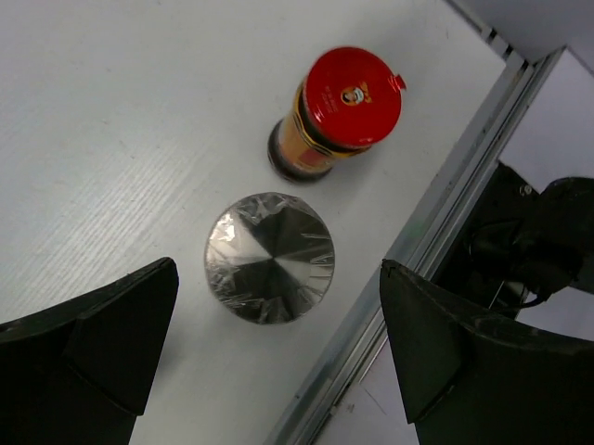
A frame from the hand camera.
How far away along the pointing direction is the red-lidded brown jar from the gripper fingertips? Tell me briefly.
About 11.9 centimeters.
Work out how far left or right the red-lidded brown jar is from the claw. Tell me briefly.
I'd say 4.0 centimeters to the right.
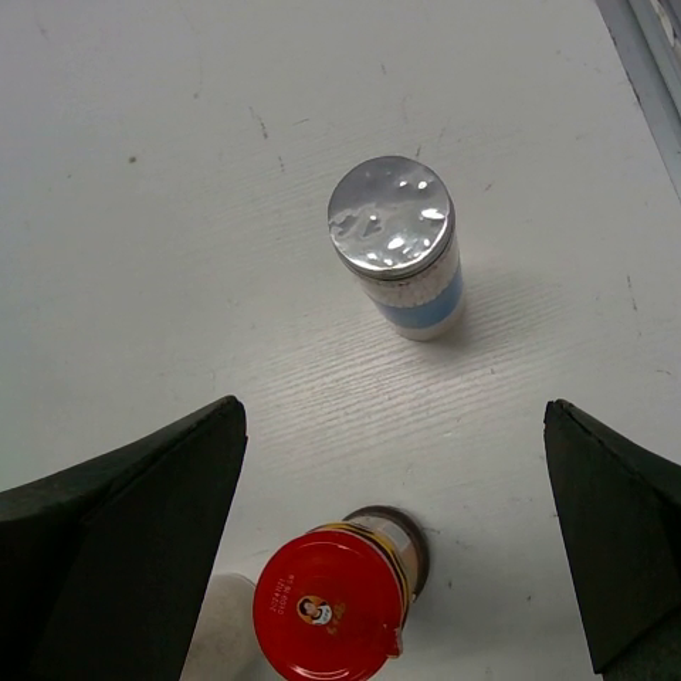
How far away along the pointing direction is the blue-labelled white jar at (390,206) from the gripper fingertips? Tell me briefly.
About 12.5 centimeters.
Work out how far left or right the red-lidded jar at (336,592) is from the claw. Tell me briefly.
I'd say 2.8 centimeters to the left.
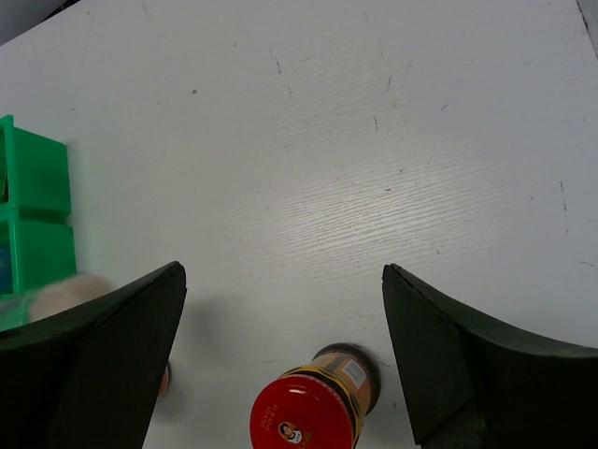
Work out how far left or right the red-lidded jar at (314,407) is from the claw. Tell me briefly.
I'd say 1.5 centimeters to the right.
